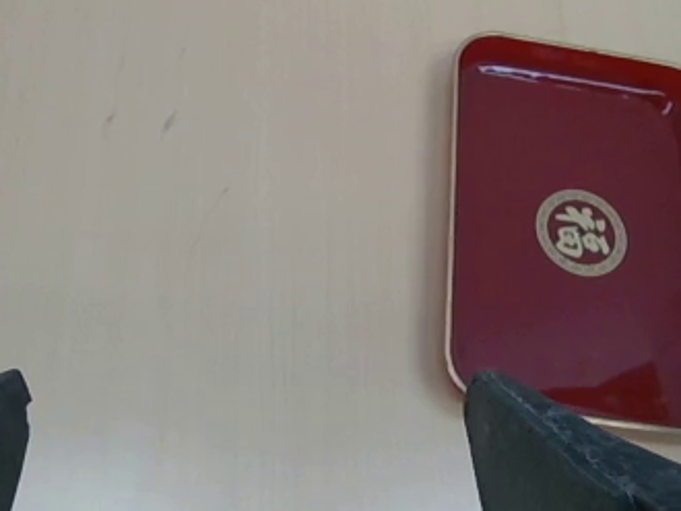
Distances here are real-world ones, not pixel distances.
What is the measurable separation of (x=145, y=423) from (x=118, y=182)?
0.135m

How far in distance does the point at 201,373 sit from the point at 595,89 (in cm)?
31.1

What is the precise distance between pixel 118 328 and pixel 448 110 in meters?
0.238

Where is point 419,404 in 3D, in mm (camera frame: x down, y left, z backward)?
(78, -41, -424)

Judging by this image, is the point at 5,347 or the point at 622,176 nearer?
the point at 5,347

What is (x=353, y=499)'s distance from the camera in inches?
15.64

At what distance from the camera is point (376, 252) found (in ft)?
1.487

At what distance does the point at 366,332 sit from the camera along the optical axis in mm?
434

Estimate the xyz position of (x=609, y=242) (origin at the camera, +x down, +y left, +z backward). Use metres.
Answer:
(-0.007, -0.157, -0.486)

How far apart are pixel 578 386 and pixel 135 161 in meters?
0.272

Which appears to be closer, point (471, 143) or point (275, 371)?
point (275, 371)

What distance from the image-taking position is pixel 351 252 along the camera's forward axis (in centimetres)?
45.0

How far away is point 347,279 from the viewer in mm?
443

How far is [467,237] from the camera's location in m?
0.467

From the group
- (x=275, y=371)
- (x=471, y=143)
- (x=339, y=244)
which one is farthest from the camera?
(x=471, y=143)

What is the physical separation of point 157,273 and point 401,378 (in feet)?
0.460

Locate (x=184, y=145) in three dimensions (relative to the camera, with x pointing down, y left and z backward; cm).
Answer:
(-6.2, 8.9, -45.6)

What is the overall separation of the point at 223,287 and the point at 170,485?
0.107 m

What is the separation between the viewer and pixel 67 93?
455mm

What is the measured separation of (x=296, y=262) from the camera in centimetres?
44.1

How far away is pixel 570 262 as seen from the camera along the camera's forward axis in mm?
475

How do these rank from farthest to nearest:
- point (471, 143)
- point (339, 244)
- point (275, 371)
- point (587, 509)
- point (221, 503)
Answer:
point (471, 143), point (339, 244), point (275, 371), point (221, 503), point (587, 509)

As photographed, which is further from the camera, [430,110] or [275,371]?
[430,110]
